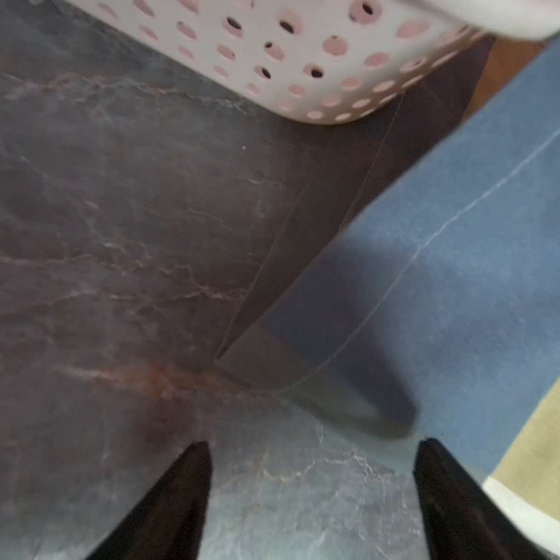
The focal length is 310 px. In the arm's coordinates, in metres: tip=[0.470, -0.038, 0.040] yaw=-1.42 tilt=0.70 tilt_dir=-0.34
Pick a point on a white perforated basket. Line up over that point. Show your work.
White perforated basket: at (321, 61)
Where the gripper would land: (289, 427)
Error right in the picture ~ -0.007 m, after correcting for the viewing angle (in raw pixels, the point is right of the landing spot)
Error up in the picture ~ 0.101 m
Picture right, in the arm's axes = (cos(yaw), sin(yaw)) = (cos(-1.42), sin(-1.42)) = (0.150, -0.989)
Picture up, in the arm's axes = (-sin(yaw), cos(yaw)) = (0.989, 0.150)
Move = error right * picture right + error up * picture up = -0.007 * (0.150, -0.989) + 0.101 * (0.989, 0.150) = (0.099, 0.022) m
Goal = tip + move = (0.470, -0.038) + (0.099, 0.022) = (0.569, -0.016) m
Distance to move = sqrt(0.099**2 + 0.022**2) = 0.101 m
Already lined up (within 0.02 m)? 0.101 >= 0.02, so no
